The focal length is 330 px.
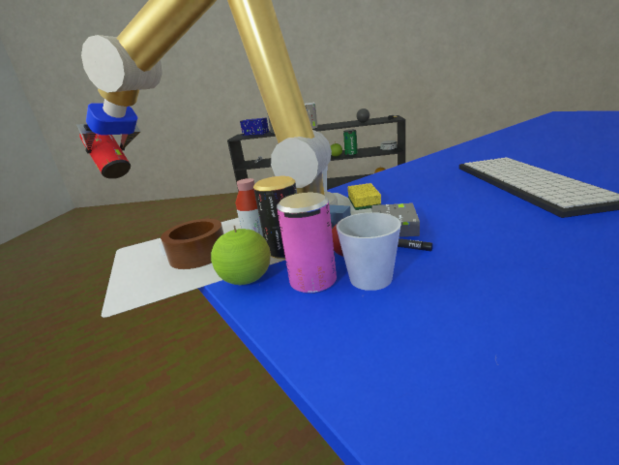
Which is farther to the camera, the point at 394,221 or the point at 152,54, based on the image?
the point at 152,54

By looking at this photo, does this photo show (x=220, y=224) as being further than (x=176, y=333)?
No

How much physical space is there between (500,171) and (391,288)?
20.22 inches

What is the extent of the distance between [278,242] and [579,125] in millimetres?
1278

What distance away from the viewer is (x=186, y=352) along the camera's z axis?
1408mm

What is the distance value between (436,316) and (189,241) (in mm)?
378

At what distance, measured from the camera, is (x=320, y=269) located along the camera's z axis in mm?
424

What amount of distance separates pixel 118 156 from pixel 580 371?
0.885 m

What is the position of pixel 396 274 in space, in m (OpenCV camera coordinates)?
(0.120, 0.058, 0.458)

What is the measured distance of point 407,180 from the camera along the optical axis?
83.9 centimetres

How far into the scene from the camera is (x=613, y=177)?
0.687 meters

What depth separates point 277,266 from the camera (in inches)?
20.38

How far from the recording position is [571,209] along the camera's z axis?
0.545 meters

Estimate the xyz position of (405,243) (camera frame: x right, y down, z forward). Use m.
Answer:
(0.150, 0.017, 0.514)

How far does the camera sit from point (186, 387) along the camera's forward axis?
4.060 ft

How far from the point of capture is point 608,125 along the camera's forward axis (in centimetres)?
112.8

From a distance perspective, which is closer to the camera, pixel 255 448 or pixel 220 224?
pixel 220 224
